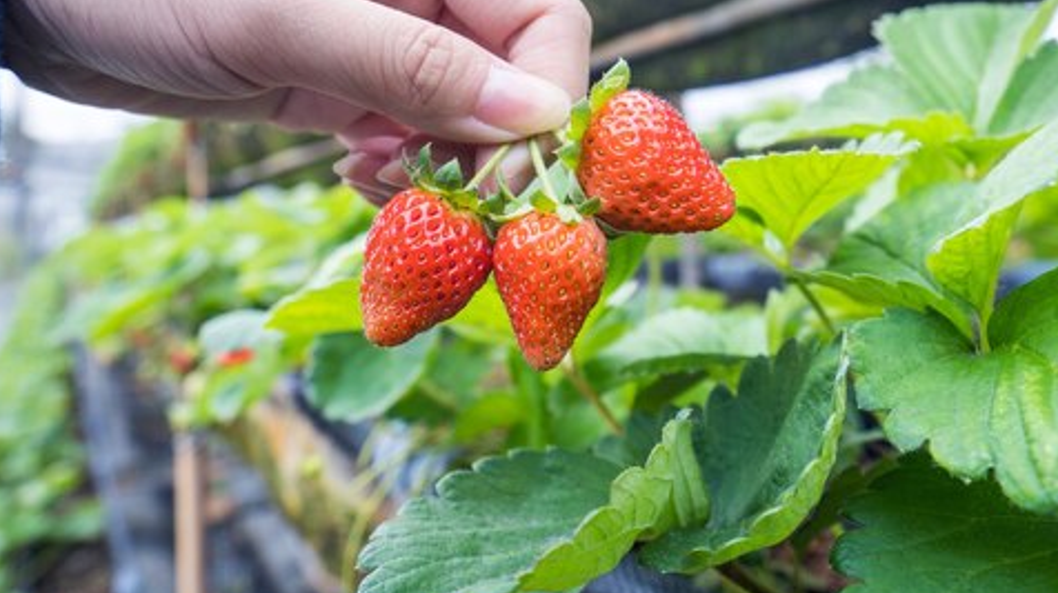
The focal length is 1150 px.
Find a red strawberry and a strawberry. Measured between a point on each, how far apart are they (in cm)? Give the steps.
Red strawberry: at (645, 163), depth ≈ 22.9 cm
Strawberry: at (423, 258), depth ≈ 23.0 cm
Gap in the image plane ≈ 4.8 cm
Depth gap = 23.0 - 22.9 = 0.1 cm
Distance = sqrt(gap in the image plane^2 + depth gap^2) = sqrt(4.8^2 + 0.1^2) = 4.8 cm
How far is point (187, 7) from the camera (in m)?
0.304
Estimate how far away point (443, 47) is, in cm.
27.9
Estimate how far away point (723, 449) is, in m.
0.242
